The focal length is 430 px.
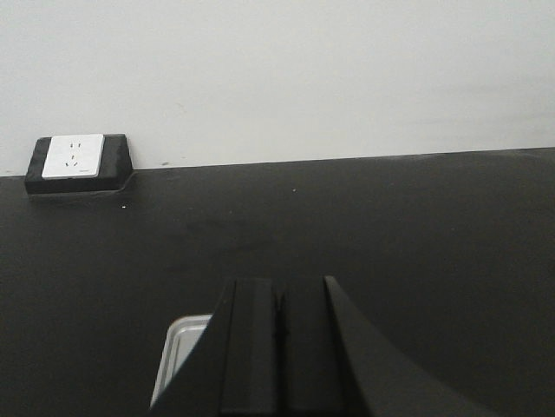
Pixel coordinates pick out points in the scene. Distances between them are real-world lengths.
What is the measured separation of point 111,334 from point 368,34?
1.911ft

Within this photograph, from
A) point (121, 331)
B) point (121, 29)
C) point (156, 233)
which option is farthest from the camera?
point (121, 29)

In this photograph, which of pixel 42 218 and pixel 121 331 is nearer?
pixel 121 331

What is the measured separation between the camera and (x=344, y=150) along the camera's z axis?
79.0 centimetres

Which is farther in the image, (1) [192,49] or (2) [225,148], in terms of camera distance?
(2) [225,148]

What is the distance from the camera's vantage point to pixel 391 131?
2.559 ft

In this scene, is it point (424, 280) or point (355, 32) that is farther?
point (355, 32)

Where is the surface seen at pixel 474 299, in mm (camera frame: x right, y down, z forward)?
(199, 105, 437)

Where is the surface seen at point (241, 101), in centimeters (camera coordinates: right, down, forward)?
(-6.3, -16.3, 74.3)

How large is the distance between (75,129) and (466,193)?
65.1cm

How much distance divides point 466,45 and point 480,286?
44.9cm

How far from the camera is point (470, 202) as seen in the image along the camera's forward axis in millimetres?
622

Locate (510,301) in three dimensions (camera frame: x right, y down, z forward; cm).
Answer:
(23.1, 10.6, 43.2)

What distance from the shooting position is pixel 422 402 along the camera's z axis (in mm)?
65

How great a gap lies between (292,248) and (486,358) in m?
0.236

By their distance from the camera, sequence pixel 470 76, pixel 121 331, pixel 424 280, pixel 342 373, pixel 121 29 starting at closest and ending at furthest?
pixel 342 373 → pixel 121 331 → pixel 424 280 → pixel 121 29 → pixel 470 76

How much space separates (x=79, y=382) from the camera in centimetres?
36.0

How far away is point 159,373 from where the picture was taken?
0.355 m

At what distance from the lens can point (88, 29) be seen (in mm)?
682

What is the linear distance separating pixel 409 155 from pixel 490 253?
32.2 centimetres

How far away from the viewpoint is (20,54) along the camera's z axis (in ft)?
2.271

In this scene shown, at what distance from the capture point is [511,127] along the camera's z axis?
0.788 m

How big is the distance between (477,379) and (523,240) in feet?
0.806
